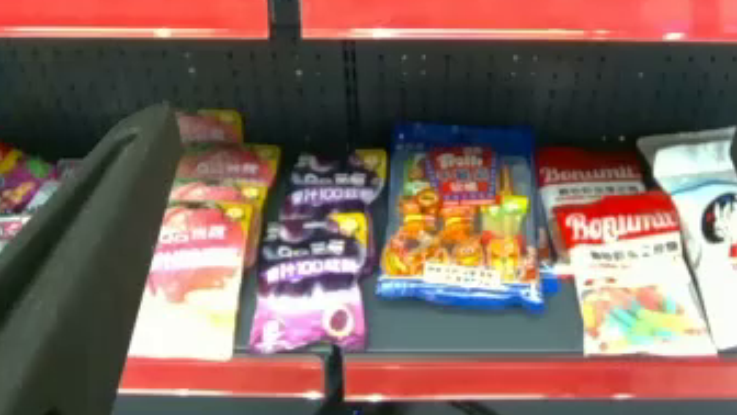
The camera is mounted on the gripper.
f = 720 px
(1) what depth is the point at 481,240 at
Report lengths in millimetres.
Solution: Approx. 717 millimetres.
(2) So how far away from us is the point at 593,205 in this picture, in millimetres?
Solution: Approx. 734 millimetres.
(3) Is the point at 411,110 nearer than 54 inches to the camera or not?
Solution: Yes.
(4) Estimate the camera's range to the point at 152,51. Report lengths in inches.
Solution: Approx. 31.4 inches.
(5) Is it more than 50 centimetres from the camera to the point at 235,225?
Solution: Yes.
